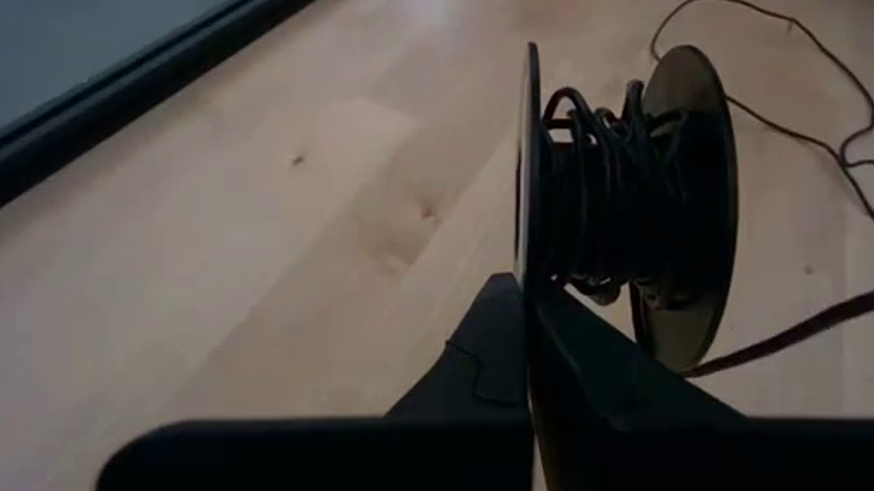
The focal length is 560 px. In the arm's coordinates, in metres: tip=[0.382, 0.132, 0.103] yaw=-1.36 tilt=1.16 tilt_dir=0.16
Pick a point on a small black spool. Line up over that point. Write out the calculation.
Small black spool: pixel (627, 200)
Spot straight below the gripper: (527, 300)
Offset right in the picture ≈ 0.020 m
Offset up in the picture ≈ 0.015 m
Picture right, in the arm's axes = (cos(yaw), sin(yaw)) = (cos(-1.36), sin(-1.36)) = (0.209, -0.978)
Picture up, in the arm's axes = (-sin(yaw), cos(yaw)) = (0.978, 0.209)
Move = offset right · picture right + offset up · picture up = 0.020 · (0.209, -0.978) + 0.015 · (0.978, 0.209) = (0.019, -0.016) m
Goal = tip + move = (0.382, 0.132) + (0.019, -0.016) = (0.401, 0.116) m
Distance to move = √(0.019² + (-0.016)²) = 0.025 m
Lined up before moving (within 0.02 m)? 0.025 ≥ 0.02, so no
